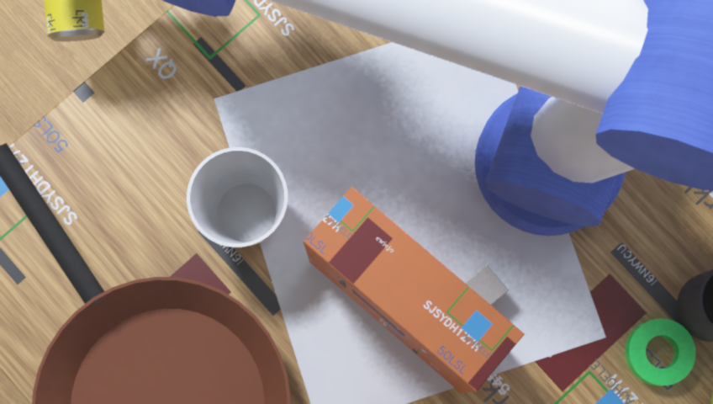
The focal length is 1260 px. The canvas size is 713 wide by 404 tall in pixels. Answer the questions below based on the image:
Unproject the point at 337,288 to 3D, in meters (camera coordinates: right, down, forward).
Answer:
(-0.018, 0.084, 1.225)

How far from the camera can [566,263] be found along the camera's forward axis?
1.229 m

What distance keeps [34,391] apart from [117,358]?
8.6 cm

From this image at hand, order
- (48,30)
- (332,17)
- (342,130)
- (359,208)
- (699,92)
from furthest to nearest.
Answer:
(342,130), (48,30), (359,208), (332,17), (699,92)

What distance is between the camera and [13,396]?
5.929 ft

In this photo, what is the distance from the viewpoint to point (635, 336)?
120.0 cm

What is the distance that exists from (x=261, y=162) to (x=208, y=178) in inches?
2.21

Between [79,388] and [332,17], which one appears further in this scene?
[79,388]

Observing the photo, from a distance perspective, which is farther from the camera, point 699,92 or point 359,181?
point 359,181

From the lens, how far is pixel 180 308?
121.7 centimetres

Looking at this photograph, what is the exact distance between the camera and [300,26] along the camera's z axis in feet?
4.157

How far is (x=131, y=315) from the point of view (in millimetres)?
1216

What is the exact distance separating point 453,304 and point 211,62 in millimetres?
378

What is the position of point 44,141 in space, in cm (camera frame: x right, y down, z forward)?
(-30.9, -6.0, 124.8)

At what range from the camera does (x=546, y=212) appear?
116.7 cm

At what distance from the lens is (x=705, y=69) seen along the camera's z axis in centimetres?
80.2

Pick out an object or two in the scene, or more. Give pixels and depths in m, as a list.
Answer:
- block [488,285]: 1.194 m

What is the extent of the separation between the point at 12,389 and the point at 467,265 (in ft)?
2.832
